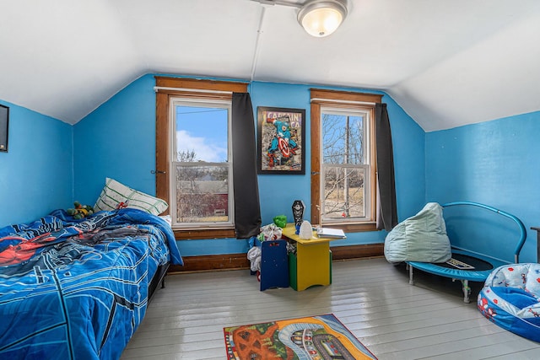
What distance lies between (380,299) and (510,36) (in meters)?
2.72

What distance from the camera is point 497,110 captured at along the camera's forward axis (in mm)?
3016

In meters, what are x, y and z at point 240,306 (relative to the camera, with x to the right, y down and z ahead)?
(-0.28, 1.20, 2.41)

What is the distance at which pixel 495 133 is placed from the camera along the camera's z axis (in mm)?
3123

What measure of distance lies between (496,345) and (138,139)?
155 inches

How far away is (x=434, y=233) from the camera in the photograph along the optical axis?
306 centimetres

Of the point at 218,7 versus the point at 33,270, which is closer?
the point at 33,270

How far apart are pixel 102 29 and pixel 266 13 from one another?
54.5 inches

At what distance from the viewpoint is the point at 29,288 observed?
116cm

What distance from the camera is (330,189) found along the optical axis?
383cm

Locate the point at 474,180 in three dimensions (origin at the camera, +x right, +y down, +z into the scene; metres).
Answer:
(2.70, 0.01, 3.36)

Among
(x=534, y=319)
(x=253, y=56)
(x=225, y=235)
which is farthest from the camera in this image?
(x=225, y=235)

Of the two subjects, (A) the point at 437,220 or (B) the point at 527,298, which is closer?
(B) the point at 527,298

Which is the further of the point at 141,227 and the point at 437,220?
the point at 437,220

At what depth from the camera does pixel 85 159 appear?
3.03 meters

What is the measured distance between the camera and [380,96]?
3.86 m

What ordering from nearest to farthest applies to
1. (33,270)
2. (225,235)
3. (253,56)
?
1. (33,270)
2. (253,56)
3. (225,235)

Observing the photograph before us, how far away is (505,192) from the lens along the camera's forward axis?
9.91 feet

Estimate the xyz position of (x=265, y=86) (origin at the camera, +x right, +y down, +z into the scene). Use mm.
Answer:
(-64, -1284, 3488)

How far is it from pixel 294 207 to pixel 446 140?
250 centimetres

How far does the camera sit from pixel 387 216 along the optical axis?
3.72 meters

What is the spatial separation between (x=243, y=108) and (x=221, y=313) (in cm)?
238

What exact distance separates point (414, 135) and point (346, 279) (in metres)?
2.52
